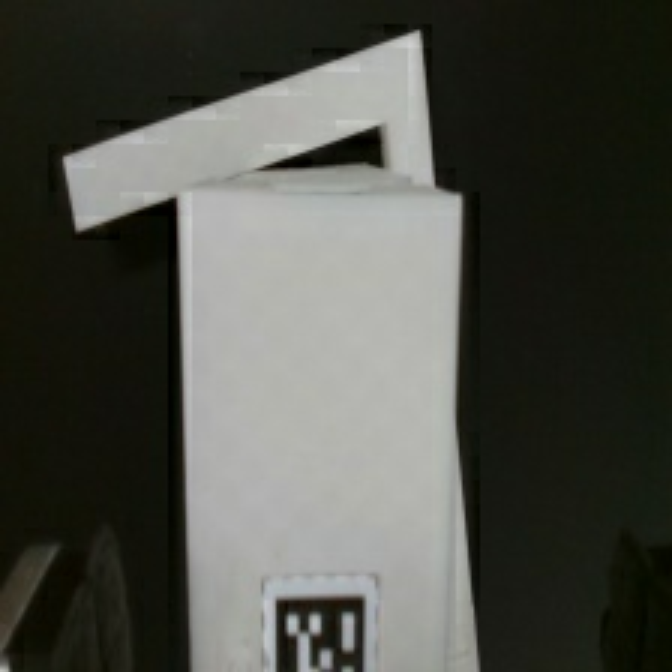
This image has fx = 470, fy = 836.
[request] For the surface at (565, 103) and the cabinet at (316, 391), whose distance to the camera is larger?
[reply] The surface at (565, 103).
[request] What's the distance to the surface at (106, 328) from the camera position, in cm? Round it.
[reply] 26 cm.
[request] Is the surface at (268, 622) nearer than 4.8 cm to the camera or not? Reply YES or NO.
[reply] NO.
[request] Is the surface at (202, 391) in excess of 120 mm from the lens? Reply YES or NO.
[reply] NO.
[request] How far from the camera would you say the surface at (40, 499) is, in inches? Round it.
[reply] 11 in.
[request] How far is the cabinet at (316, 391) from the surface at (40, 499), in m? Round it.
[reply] 0.24 m.
